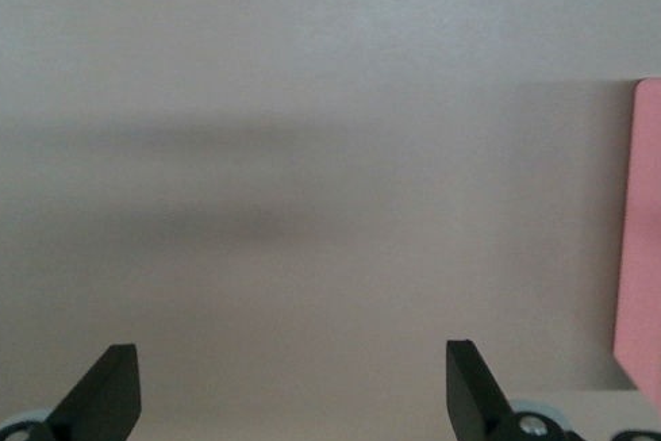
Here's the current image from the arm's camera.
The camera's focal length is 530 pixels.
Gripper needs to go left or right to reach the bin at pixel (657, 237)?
right
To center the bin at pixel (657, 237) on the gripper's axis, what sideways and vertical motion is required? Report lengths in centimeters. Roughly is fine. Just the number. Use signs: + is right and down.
31, 5
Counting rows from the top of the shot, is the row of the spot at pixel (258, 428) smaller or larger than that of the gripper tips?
larger
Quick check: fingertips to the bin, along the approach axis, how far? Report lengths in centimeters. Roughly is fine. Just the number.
30
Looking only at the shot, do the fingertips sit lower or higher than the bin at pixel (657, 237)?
lower
